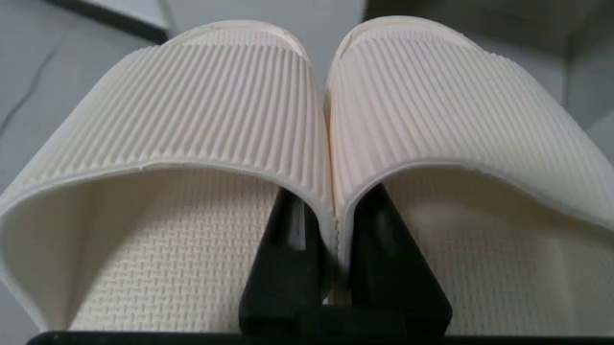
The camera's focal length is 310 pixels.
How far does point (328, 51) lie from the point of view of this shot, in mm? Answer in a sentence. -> In this image, the depth of point (328, 51) is roughly 375 millimeters.
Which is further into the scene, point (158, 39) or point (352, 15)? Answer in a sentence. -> Depth comparison of point (158, 39) and point (352, 15): the farther is point (158, 39).
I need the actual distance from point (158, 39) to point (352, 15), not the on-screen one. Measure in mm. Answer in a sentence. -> The vector from point (158, 39) to point (352, 15) has a length of 820 millimeters.
